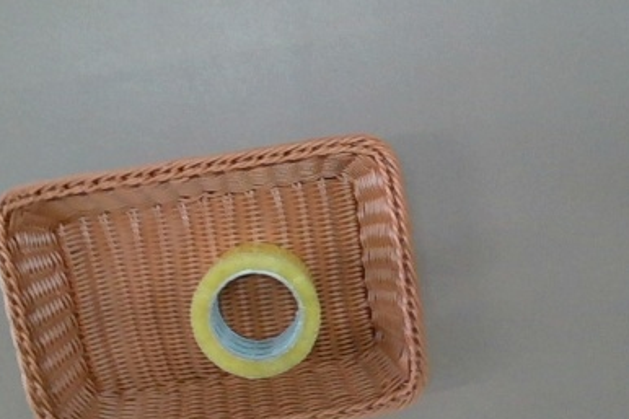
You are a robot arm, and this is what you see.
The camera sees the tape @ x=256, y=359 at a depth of 54.6 centimetres.
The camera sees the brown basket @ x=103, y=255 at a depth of 58.3 centimetres.
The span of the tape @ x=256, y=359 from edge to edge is 10.9 centimetres.
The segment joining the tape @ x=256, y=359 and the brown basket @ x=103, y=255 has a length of 17.3 centimetres.
